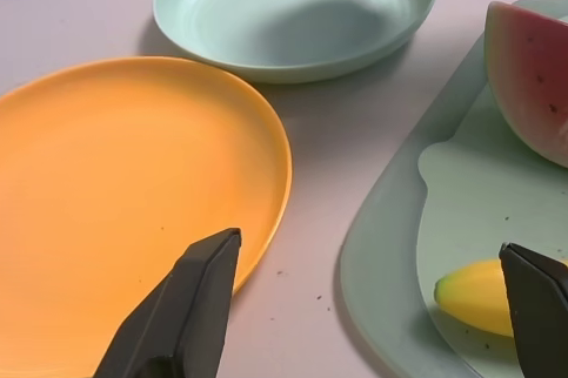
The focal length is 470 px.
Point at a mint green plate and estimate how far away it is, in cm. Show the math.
Pixel: (264, 15)
Opposite edges: (153, 14), (428, 14)
Apparent size = 428 - 153 = 275 px
Real size ≈ 19.0 cm
Distance = focal length · real size / apparent size = 470 · 19.0 / 275 = 32.5 cm
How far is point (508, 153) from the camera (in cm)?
25.2
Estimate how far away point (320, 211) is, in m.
0.24
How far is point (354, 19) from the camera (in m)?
0.33
